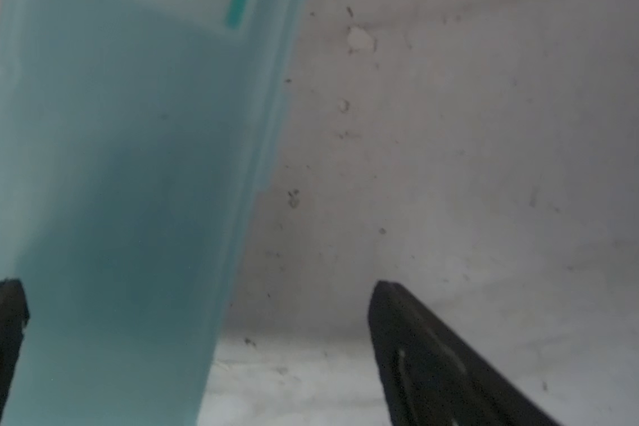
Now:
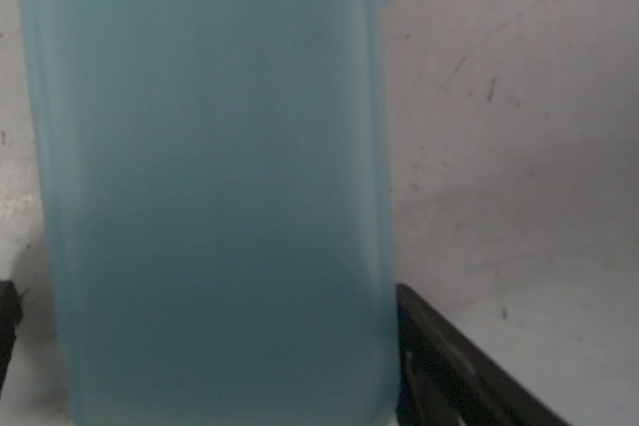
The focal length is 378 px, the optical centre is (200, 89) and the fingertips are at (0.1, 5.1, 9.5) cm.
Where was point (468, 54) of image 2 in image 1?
[514, 167]
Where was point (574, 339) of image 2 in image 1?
[604, 410]
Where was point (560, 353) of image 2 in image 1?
[591, 421]
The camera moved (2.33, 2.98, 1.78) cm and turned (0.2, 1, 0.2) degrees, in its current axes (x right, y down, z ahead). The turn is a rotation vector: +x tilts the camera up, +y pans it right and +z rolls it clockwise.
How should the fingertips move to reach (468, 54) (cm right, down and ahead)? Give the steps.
In image 1: (514, 167)
Lens distortion: small
With the camera's turn undone = (514, 167) rotated by (-0.2, -1, -0.2) degrees = (503, 166)
Parallax in y = 166 - 54 = 112 px
Pixels from centre = 166 - 89 = 77 px
Depth = (focal length * move down - pixels from centre * move ahead) / parallax = (378 * 2.98 - 77 * 1.78) / 112 = (1126.44 - 137.06) / 112 = 989.38 / 112 = 8.8 cm
Right of the camera = (x - centre x) * depth / focal length = (468 - 200) * 8.8 / 378 = 6.2 cm
Down from the camera = (y - centre y) * depth / focal length = (54 - 89) * 8.8 / 378 = -0.8 cm
Offset = (right, down, depth) - fingertips = (6.2, -0.8, 8.8) - (0.1, 5.1, 9.5) = (6.1, -5.9, -0.7) cm
Between the fingers? no
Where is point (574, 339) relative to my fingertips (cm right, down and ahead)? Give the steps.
In image 1: (604, 410)
Lens distortion: small, but non-square pixels can throw off triangulation
Estimated depth ≈ 9.9 cm
Right of the camera ≈ 9.9 cm
Down from the camera ≈ 6.2 cm
Offset = (right, down, depth) - fingertips = (9.9, 6.2, 9.9) - (0.1, 5.1, 9.5) = (9.8, 1.1, 0.4) cm
Between the fingers? no
